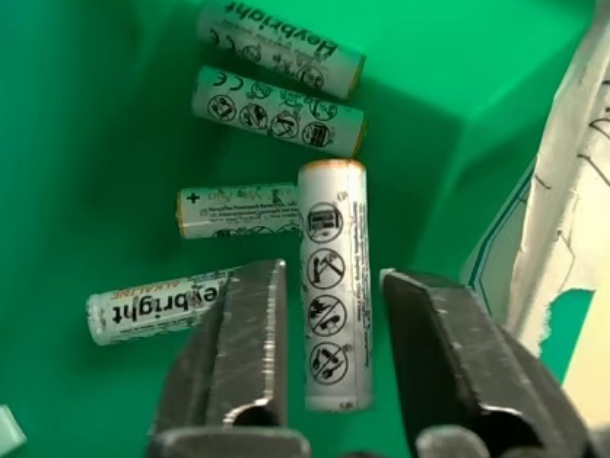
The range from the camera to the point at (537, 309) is nine centimetres.
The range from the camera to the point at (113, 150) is seventeen centimetres.
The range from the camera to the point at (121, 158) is seventeen centimetres.
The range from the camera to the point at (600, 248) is nine centimetres.
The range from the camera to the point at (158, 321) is fifteen centimetres.
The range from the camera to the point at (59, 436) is fifteen centimetres.
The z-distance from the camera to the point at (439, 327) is eight centimetres.
